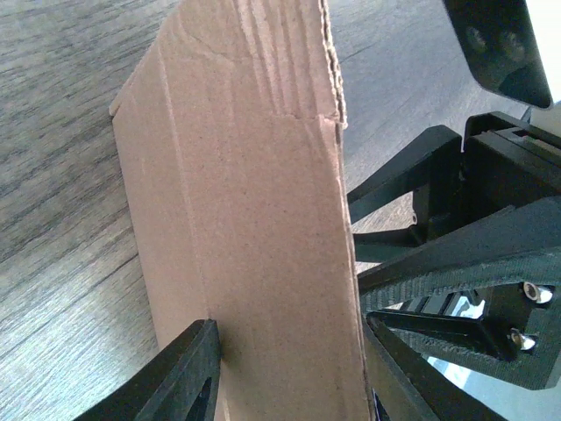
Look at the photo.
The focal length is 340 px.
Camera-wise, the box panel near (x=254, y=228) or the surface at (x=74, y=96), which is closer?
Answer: the box panel near (x=254, y=228)
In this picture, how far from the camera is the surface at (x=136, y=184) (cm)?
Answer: 14.6 centimeters
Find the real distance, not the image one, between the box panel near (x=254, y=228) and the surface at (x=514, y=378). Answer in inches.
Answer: 4.2 inches
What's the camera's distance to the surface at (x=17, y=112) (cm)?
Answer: 14.4 centimeters
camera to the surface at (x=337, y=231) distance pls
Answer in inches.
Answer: 2.7 inches
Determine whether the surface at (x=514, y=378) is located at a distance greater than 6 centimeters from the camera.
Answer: yes
